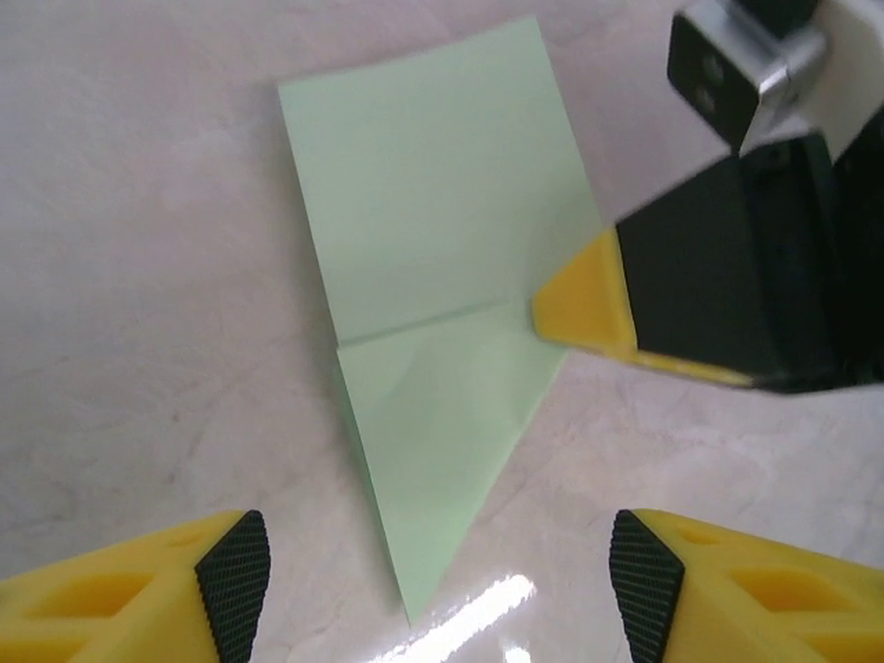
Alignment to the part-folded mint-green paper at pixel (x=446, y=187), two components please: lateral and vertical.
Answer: Right by 0.2 in, up by 1.1 in.
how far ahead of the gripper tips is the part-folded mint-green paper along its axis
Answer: 6.4 in.
